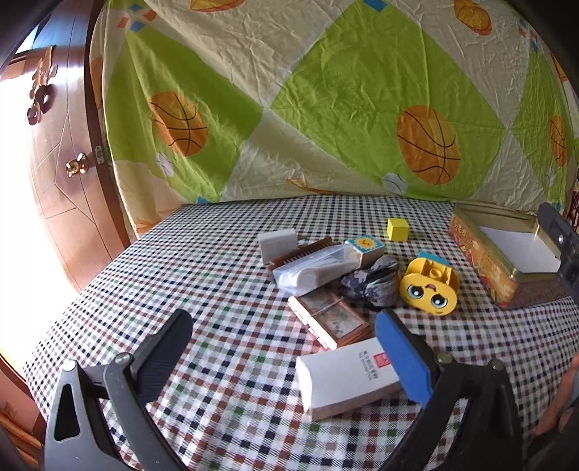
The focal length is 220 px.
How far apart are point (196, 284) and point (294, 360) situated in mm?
156

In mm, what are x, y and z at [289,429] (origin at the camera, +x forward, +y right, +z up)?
(112, 5, -122)

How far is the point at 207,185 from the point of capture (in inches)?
17.51

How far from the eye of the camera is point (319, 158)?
16.22 inches

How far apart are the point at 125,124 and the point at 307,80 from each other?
439 mm

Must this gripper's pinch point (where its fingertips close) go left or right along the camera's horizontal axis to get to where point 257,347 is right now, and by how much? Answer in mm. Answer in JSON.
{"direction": "left", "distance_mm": 22}

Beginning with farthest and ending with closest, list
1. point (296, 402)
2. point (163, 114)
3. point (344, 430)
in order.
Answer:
point (163, 114)
point (296, 402)
point (344, 430)

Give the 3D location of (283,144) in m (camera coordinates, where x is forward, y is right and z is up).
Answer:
(0.406, 0.001, 0.205)

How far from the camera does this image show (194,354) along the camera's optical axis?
17.1 cm

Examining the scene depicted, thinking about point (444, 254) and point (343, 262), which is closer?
point (343, 262)

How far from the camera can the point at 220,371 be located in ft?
0.513

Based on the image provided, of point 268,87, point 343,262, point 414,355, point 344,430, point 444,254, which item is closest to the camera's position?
point 414,355

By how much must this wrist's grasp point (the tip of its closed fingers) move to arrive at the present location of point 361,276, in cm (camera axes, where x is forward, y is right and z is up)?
(6.7, 7.4, 0.8)

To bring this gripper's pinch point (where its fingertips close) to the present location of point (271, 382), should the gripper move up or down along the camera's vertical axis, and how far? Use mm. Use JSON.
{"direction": "down", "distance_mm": 68}

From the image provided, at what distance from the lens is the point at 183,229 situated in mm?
400

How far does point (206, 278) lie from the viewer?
10.41 inches

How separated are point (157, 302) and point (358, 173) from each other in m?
0.416

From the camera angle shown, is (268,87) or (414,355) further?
(268,87)

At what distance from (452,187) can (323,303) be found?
0.409 metres

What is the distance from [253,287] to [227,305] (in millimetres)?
37

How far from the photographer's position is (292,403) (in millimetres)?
130

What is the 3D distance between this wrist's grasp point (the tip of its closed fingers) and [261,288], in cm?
11.5

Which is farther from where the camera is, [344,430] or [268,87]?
[268,87]

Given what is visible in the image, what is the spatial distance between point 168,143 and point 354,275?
0.455 m

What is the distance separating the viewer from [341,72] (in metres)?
0.290

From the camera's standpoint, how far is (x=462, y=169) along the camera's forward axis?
32.9cm

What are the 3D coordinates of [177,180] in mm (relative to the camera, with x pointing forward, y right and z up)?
(456, -244, 156)
